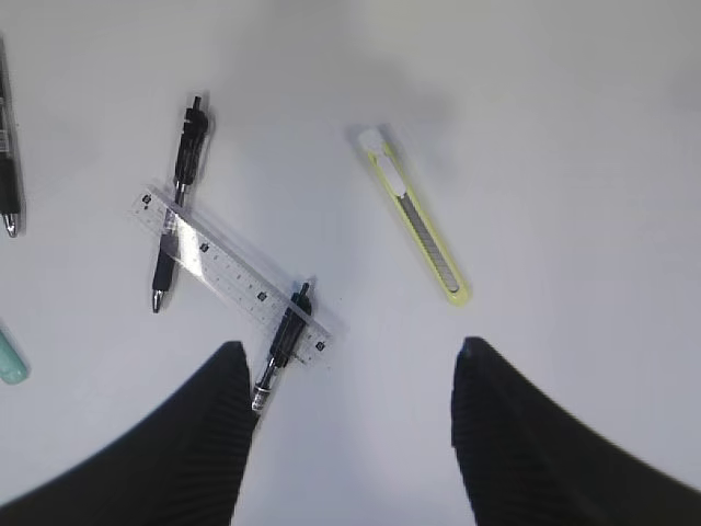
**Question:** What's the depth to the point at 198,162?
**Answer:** It's about 14.3 in away.

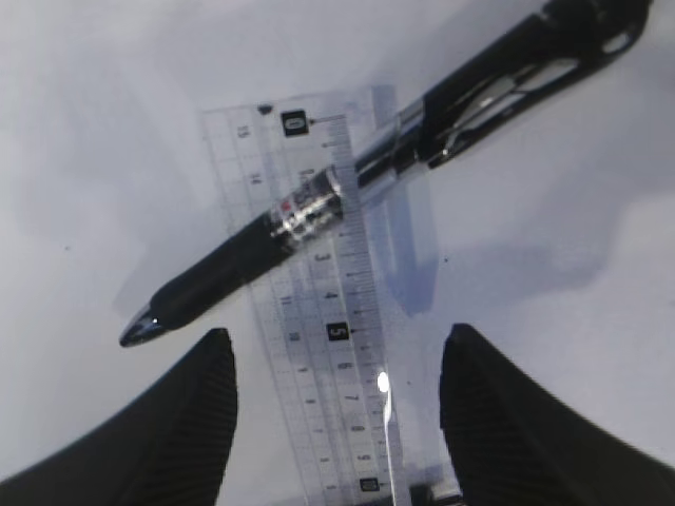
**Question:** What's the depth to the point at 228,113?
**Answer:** It's about 4.1 in away.

